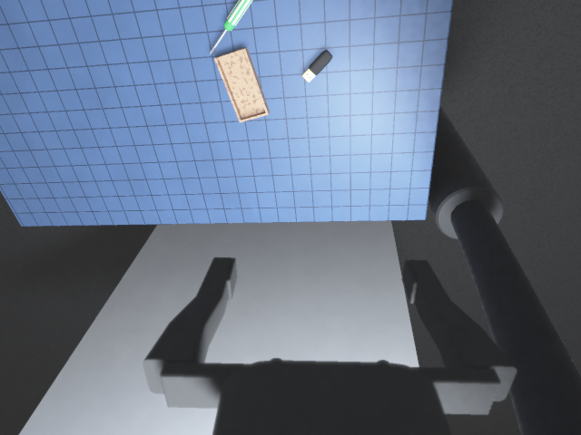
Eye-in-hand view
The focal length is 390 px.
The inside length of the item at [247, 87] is 7.8 cm.
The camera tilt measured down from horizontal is 55 deg.
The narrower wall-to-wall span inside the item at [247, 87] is 3.5 cm.
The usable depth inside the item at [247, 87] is 0.8 cm.
